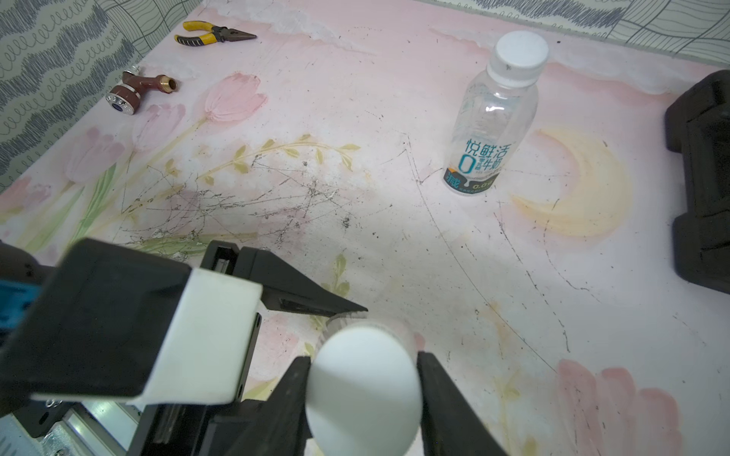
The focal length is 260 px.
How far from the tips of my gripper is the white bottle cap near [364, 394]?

10 millimeters

